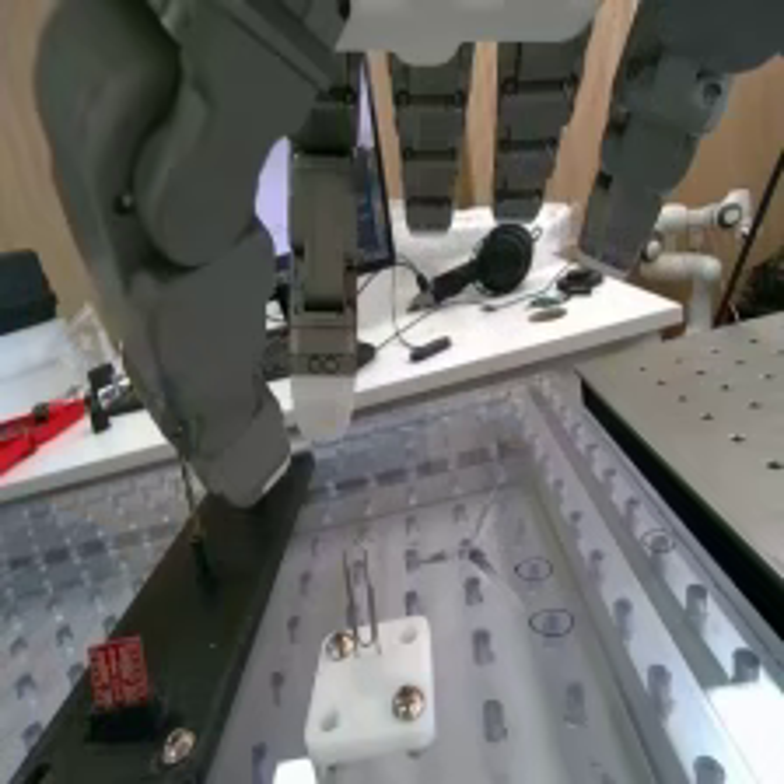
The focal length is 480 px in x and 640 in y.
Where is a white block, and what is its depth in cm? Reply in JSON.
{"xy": [358, 722], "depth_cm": 14.3}
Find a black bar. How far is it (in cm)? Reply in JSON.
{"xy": [208, 603], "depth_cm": 20.7}
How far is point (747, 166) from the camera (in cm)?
242.2
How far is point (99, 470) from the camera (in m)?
0.673
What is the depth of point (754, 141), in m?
2.397
